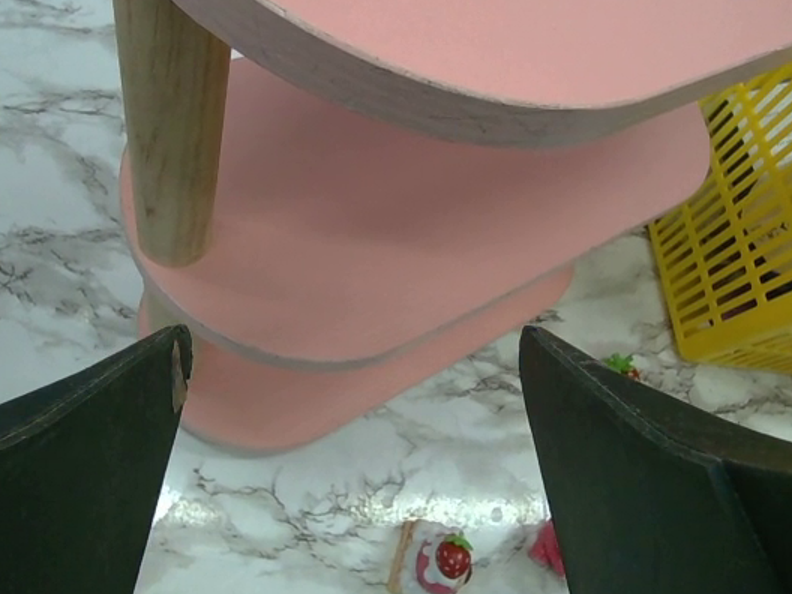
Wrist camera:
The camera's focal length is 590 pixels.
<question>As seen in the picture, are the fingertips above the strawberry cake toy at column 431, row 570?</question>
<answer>Yes.</answer>
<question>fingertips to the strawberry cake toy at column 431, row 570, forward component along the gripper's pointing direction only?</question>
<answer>Still 0.5 centimeters.</answer>
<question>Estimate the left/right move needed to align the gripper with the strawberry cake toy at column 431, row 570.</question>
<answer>From here, 3.9 centimeters to the right.</answer>
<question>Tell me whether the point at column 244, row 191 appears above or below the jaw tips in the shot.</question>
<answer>In the shot, the point at column 244, row 191 is above the jaw tips.</answer>
